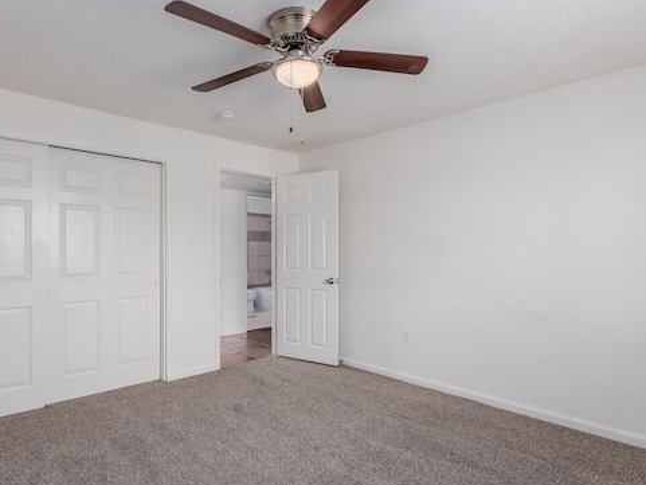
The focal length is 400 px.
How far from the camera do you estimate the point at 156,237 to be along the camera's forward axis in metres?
3.54

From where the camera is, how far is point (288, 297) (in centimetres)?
439

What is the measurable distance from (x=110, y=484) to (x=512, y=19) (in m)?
3.09

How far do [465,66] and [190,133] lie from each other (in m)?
2.45

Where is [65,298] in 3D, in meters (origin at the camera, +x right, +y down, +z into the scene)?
(-2.06, 0.45, 2.97)

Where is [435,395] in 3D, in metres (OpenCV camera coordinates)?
(0.93, 1.28, 3.36)

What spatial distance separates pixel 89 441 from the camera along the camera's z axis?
2.34m

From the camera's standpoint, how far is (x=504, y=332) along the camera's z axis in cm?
315

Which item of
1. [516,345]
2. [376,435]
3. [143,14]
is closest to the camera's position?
[143,14]

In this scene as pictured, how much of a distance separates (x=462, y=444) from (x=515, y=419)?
638mm

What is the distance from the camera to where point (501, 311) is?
3173mm

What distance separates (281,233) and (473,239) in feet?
6.73

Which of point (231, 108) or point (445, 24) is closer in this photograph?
point (445, 24)

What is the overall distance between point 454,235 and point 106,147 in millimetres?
3000

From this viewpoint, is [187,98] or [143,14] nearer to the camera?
[143,14]

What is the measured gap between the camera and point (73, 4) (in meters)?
1.76

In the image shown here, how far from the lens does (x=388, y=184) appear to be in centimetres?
388

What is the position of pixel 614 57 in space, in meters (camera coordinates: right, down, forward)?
(1.70, -1.09, 2.51)

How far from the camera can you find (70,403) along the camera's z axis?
2.89 meters

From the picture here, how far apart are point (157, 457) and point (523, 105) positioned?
11.3ft

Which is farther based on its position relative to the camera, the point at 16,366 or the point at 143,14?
the point at 16,366

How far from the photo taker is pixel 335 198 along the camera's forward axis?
4121mm

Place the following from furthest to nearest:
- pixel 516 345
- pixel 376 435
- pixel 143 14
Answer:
1. pixel 516 345
2. pixel 376 435
3. pixel 143 14
